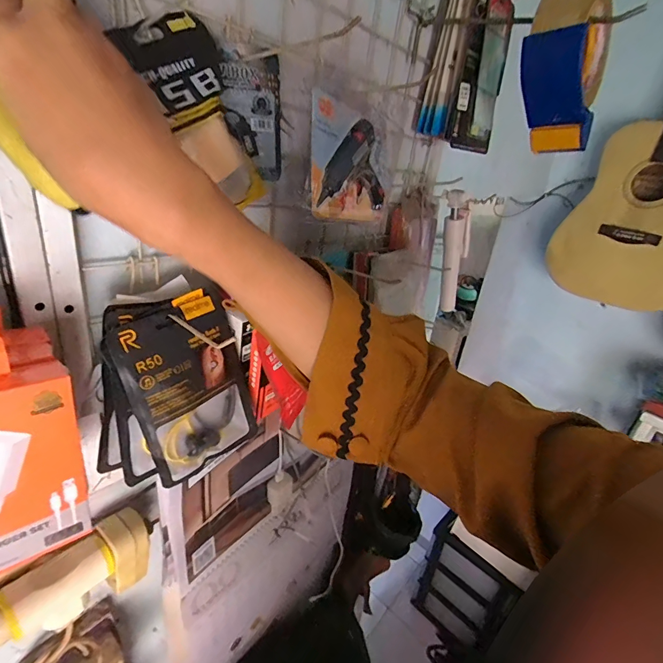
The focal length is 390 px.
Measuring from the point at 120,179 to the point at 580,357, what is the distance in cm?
154.9

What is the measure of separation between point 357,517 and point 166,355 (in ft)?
2.527

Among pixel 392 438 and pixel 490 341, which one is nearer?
pixel 392 438

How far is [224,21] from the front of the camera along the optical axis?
1.093 ft

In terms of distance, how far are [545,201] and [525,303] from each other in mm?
359

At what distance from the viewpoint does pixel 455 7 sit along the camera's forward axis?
0.531 metres

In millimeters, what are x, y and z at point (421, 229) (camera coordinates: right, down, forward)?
(151, -172, 660)

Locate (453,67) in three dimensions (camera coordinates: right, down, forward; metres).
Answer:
(0.169, -0.367, 0.544)

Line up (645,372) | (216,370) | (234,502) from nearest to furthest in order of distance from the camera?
(216,370) → (234,502) → (645,372)

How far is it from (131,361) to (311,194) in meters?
0.220

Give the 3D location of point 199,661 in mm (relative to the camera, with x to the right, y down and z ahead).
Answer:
(-213, 533, 631)

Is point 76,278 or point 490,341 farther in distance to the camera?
point 490,341

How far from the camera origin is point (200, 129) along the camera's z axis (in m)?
0.300

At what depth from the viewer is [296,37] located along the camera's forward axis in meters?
0.396

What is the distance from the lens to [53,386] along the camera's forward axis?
23.2 cm

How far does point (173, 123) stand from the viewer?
28.5 centimetres

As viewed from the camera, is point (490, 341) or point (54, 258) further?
point (490, 341)

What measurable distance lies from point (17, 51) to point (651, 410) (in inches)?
54.76

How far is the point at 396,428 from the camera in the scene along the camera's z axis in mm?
303

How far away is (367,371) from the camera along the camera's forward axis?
0.952 ft

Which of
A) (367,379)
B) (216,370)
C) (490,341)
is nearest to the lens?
(367,379)

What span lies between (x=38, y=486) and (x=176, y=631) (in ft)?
1.525

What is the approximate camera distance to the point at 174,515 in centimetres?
46.1
